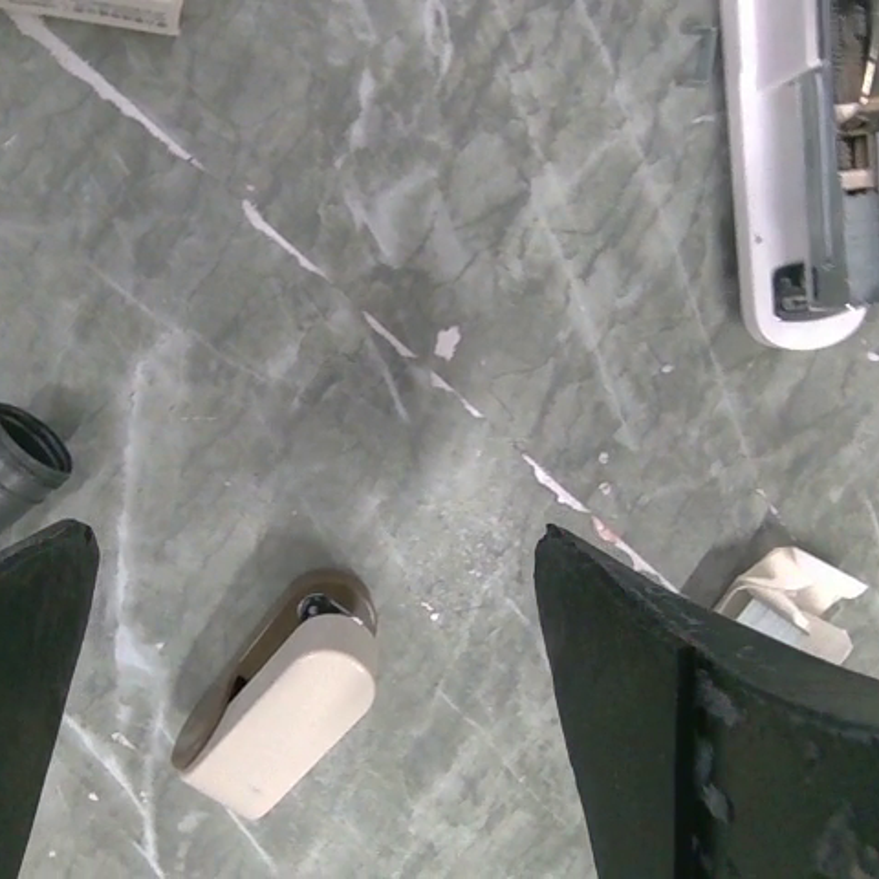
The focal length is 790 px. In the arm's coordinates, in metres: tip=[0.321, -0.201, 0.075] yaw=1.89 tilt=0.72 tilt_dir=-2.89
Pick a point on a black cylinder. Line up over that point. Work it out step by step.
Black cylinder: pixel (4, 467)
Where the gripper would land: (308, 469)
Offset right in the picture ≈ -0.070 m
Offset up in the picture ≈ 0.006 m
Picture right, in the arm's axes = (cos(yaw), sin(yaw)) = (cos(1.89), sin(1.89)) = (-0.314, 0.949)
Picture up, in the arm's axes = (-sin(yaw), cos(yaw)) = (-0.949, -0.314)
Move = offset right · picture right + offset up · picture up = -0.070 · (-0.314, 0.949) + 0.006 · (-0.949, -0.314) = (0.016, -0.068) m
New position = tip + move = (0.321, -0.201) + (0.016, -0.068) = (0.337, -0.269) m
Distance to move = √(0.016² + (-0.068)²) = 0.070 m
Lined up before moving (within 0.02 m)? 0.070 ≥ 0.02, so no
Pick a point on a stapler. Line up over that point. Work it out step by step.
Stapler: pixel (817, 54)
Where the gripper would land: (308, 469)
Offset right in the picture ≈ 0.120 m
Offset up in the picture ≈ 0.102 m
Picture right, in the arm's axes = (cos(yaw), sin(yaw)) = (cos(1.89), sin(1.89)) = (-0.314, 0.949)
Picture up, in the arm's axes = (-sin(yaw), cos(yaw)) = (-0.949, -0.314)
Move = offset right · picture right + offset up · picture up = 0.120 · (-0.314, 0.949) + 0.102 · (-0.949, -0.314) = (-0.134, 0.082) m
New position = tip + move = (0.321, -0.201) + (-0.134, 0.082) = (0.187, -0.119) m
Distance to move = √((-0.134)² + 0.082²) = 0.157 m
Lined up before moving (within 0.02 m)? 0.157 ≥ 0.02, so no
